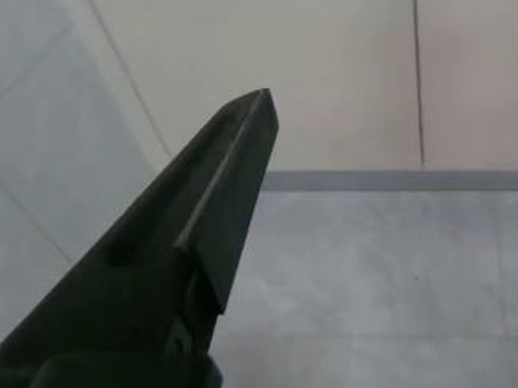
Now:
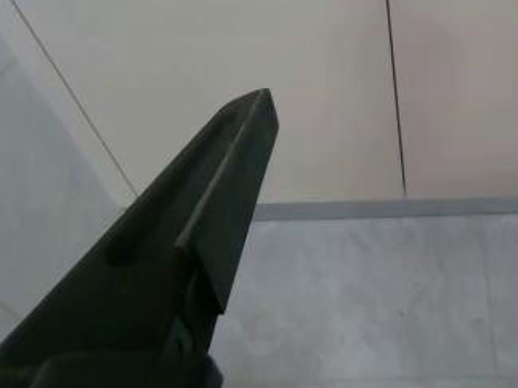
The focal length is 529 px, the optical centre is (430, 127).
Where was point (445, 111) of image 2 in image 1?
[463, 84]
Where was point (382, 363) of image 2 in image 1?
[398, 322]
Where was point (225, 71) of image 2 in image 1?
[260, 40]
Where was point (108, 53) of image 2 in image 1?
[154, 21]
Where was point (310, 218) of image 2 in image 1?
[331, 190]
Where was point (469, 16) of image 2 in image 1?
out of view
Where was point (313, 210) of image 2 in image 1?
[334, 182]
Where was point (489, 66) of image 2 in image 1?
[506, 41]
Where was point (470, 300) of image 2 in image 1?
[482, 268]
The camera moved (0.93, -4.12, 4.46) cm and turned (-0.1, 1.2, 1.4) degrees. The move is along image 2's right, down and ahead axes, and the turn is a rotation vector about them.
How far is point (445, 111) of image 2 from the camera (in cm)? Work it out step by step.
Same point in image 1: (463, 84)
Lens distortion: small
With the camera's turn undone = (463, 84) rotated by (0.1, -1.2, -1.4) degrees = (451, 82)
Shift in y = 82 - 111 = -29 px
Pixels from centre = 82 - 127 = -45 px
Depth = (focal length × move down - pixels from centre × move ahead) / shift = (529 × (-4.12) - (-45) × 4.46) / (-29) = (-2179.48 - (-200.7)) / (-29) = -1978.78 / (-29) = 68.2 cm
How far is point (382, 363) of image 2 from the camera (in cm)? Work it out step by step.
Same point in image 1: (398, 322)
Lens distortion: small
With the camera's turn undone = (398, 322) rotated by (0.1, -1.2, -1.4) degrees = (392, 322)
Shift in y = 322 - 363 = -41 px
Pixels from centre = 322 - 127 = 195 px
Depth = (focal length × move down - pixels from centre × move ahead) / shift = (529 × (-4.12) - 195 × 4.46) / (-41) = (-2179.48 - 869.7) / (-41) = -3049.18 / (-41) = 74.4 cm
